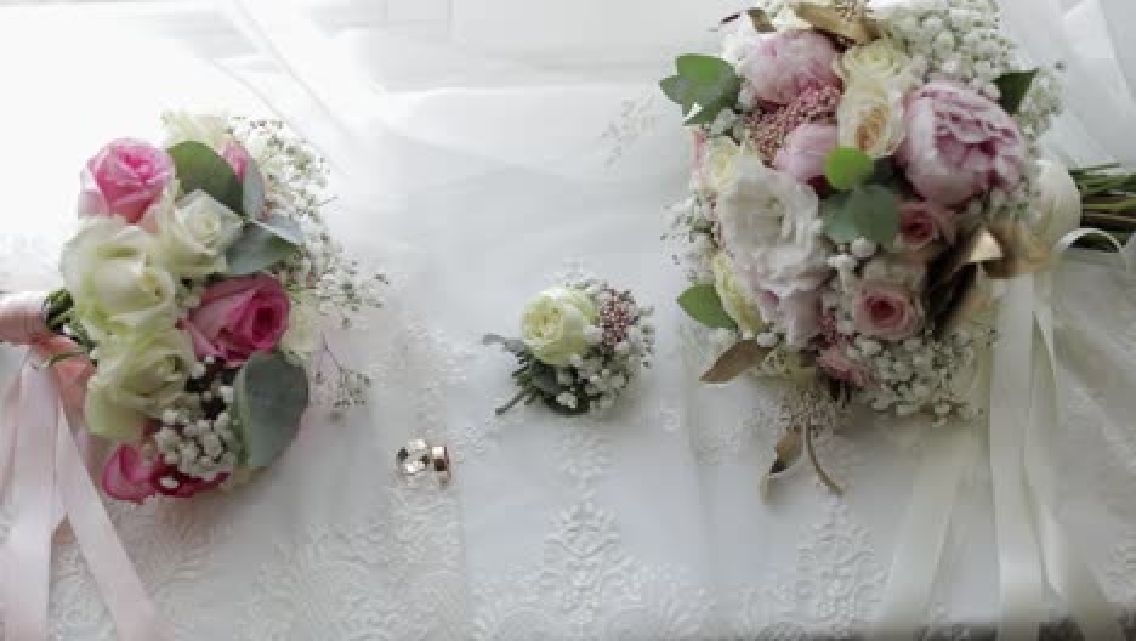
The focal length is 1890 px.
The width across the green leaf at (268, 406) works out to 4.0 centimeters.
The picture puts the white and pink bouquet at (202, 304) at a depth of 106.9 centimeters.
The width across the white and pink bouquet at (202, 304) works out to 21.4 centimeters.
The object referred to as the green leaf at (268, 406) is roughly 6.5 centimeters long.
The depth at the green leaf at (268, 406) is 107.6 centimeters.
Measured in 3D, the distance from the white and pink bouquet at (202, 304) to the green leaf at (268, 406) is 6.9 centimeters.
